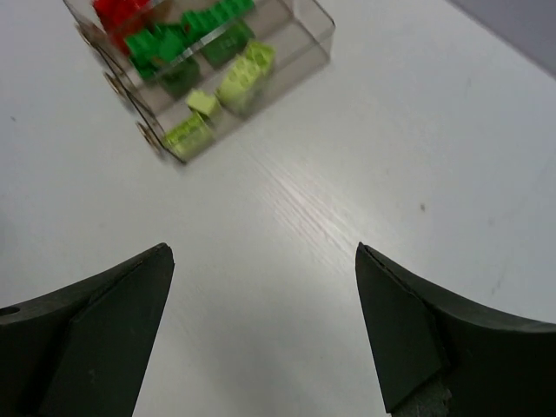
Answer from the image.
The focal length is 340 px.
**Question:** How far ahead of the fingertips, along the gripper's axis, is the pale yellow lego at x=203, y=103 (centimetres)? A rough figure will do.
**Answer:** Around 26 centimetres forward.

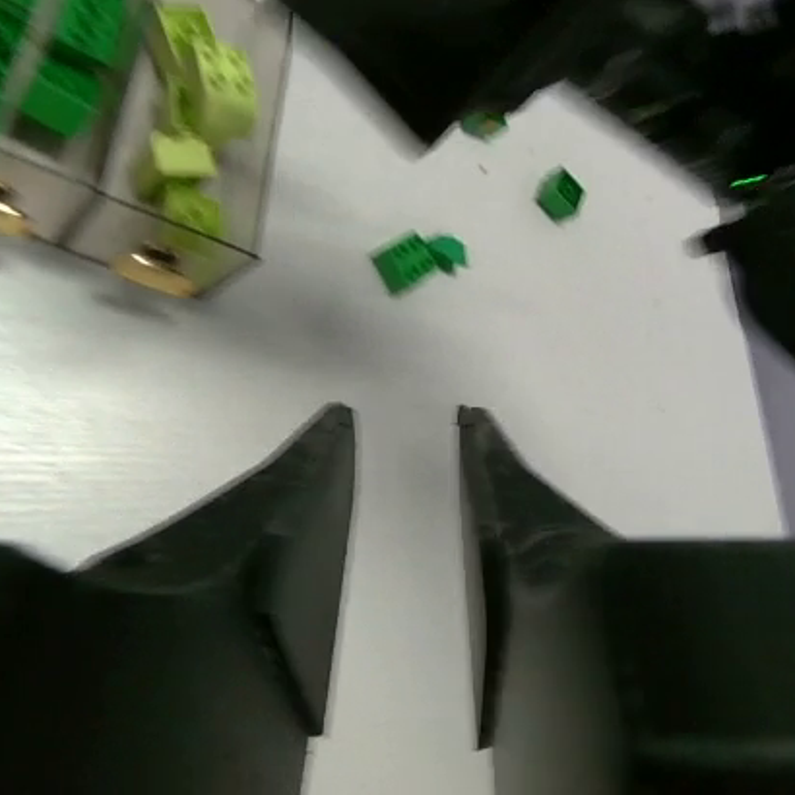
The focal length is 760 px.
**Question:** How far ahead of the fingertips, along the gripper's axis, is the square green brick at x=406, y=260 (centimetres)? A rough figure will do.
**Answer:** Around 28 centimetres forward.

